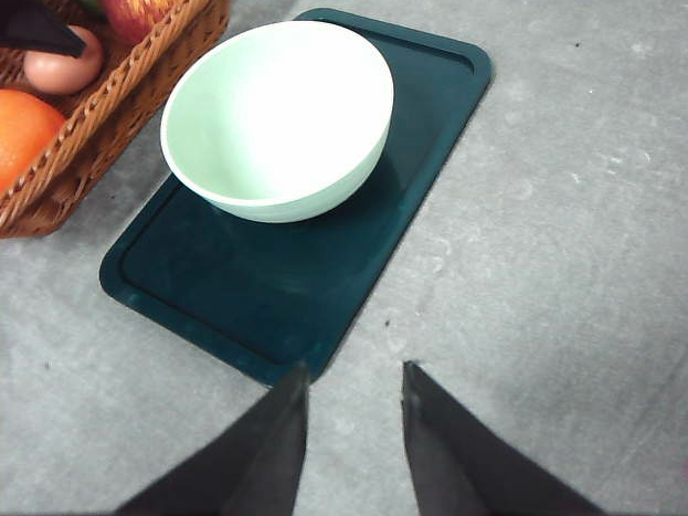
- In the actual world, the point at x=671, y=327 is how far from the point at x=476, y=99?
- 0.180 metres
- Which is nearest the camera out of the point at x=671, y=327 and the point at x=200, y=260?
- The point at x=671, y=327
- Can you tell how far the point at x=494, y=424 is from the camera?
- 0.248 metres
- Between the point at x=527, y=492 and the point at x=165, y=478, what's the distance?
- 0.053 metres
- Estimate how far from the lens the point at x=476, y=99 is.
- 0.332 metres
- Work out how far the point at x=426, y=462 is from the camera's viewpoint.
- 0.095 metres
